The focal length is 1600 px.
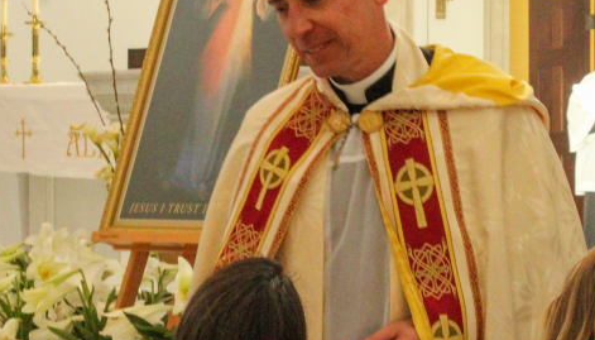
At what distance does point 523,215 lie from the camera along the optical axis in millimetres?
2900

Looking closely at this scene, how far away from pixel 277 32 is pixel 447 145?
1277 millimetres

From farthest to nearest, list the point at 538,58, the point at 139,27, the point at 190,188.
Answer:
the point at 538,58 → the point at 139,27 → the point at 190,188

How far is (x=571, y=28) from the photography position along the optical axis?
1376 cm

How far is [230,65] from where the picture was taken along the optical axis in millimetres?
4181

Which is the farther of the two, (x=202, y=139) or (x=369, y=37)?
(x=202, y=139)

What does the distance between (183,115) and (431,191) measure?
1415 mm

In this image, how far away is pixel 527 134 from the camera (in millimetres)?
2915

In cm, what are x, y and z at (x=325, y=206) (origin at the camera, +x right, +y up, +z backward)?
(5, -7, -295)

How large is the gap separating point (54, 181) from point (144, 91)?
4.04m

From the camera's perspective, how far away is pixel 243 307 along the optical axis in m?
2.00

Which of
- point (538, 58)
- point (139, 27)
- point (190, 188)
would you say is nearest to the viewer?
point (190, 188)

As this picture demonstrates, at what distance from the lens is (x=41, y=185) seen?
814 centimetres

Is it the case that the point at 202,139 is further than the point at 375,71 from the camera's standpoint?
Yes

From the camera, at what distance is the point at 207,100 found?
419 cm

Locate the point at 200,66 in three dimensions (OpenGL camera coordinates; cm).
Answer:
(-25, 27, -421)

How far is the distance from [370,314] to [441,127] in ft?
1.19

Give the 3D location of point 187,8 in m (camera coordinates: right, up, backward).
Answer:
(-0.29, 0.43, -4.28)

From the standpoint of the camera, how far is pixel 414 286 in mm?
2828

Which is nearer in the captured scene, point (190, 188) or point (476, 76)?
point (476, 76)

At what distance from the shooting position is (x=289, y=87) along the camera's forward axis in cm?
309

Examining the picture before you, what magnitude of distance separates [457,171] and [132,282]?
3.97 ft

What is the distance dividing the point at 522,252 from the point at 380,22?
482mm
